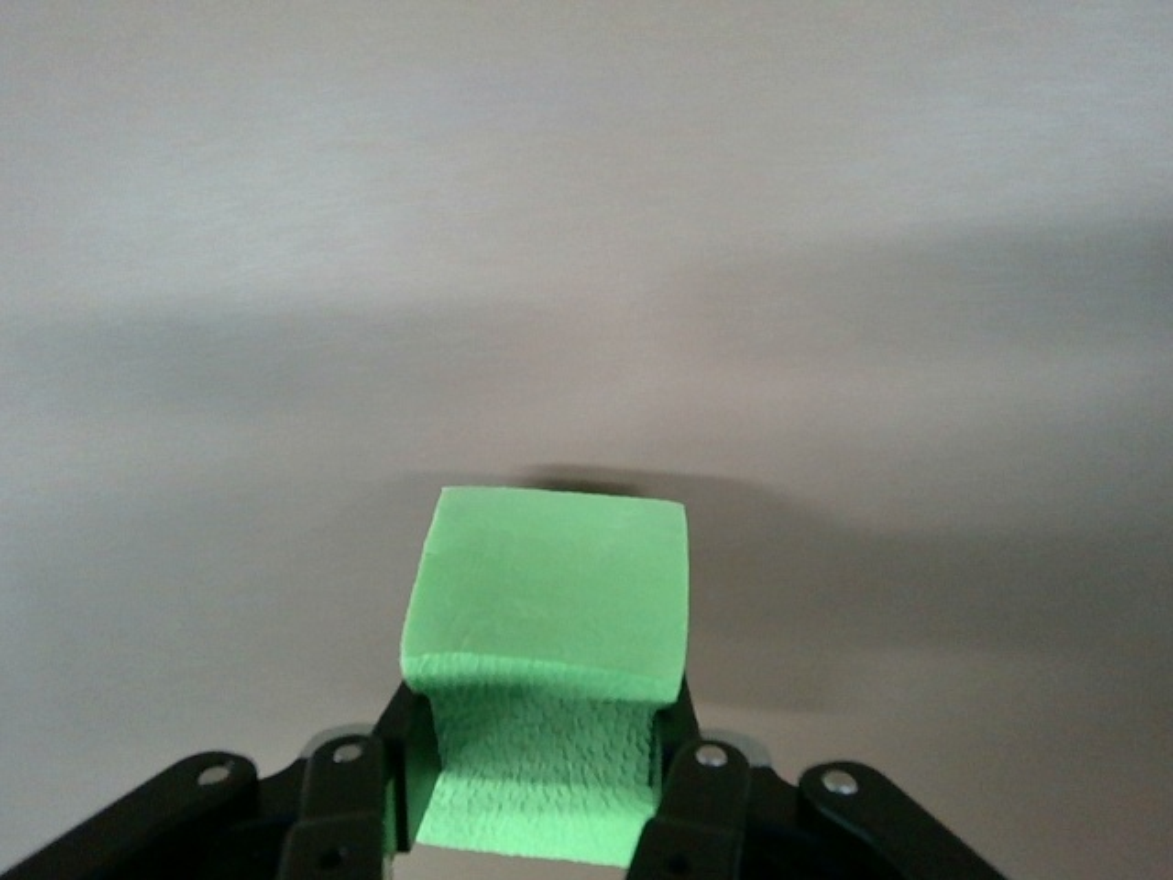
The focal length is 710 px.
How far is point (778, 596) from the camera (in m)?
0.210
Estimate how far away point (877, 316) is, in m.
0.185
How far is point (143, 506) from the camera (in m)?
0.229
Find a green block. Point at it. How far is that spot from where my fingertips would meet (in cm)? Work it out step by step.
Where the fingertips would meet: at (547, 716), depth ≈ 16.4 cm
Green block: at (547, 624), depth ≈ 13.5 cm
Forward = object depth - fingertip depth = 13.5 - 16.4 = -2.9 cm
Right of the fingertips ≈ 0.2 cm
Down from the fingertips ≈ -2.9 cm
Total distance = √(forward² + right² + down²) = √((-2.9)² + 0.2² + (-2.9)²) = 4.1 cm
